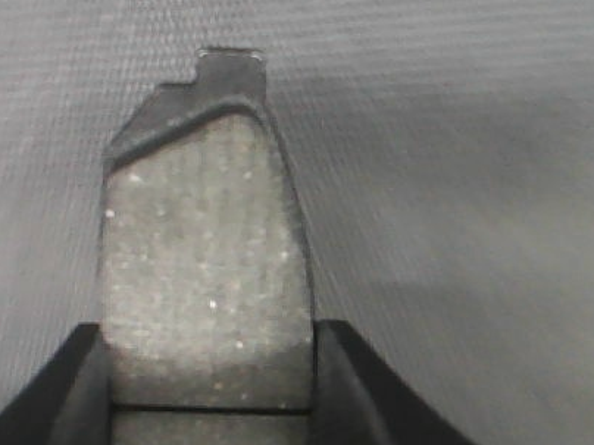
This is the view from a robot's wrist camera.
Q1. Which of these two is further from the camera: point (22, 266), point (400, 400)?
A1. point (22, 266)

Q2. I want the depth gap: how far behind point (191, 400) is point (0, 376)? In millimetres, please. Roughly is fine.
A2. 62

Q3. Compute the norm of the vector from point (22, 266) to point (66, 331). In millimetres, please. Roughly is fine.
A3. 19

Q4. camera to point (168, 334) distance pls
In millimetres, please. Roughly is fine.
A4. 111

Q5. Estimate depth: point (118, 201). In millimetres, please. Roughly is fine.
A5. 107

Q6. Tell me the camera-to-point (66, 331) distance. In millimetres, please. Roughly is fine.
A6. 168

